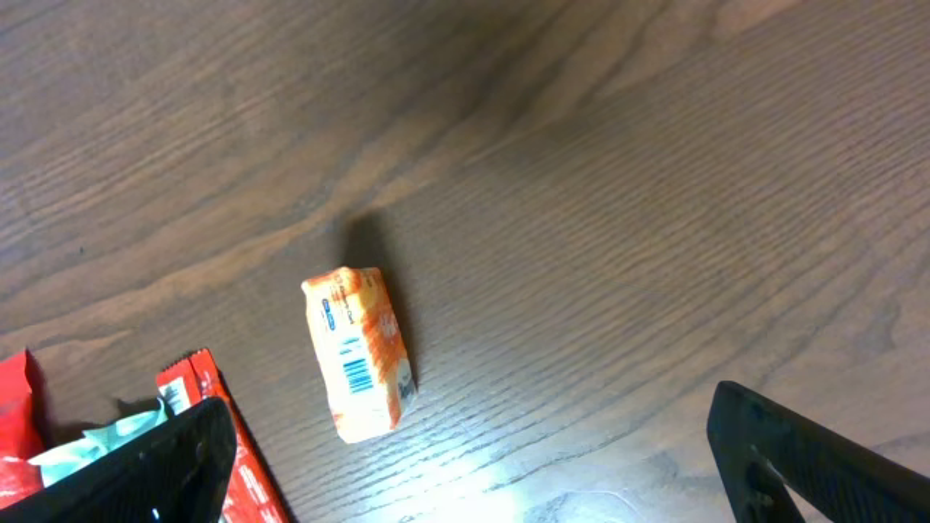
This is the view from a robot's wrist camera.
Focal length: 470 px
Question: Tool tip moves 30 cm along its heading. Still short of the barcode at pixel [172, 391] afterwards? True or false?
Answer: false

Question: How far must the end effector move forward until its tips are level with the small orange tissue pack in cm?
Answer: 9.7 cm

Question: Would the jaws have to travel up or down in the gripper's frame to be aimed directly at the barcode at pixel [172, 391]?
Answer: down

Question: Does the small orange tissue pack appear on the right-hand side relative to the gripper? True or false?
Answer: false

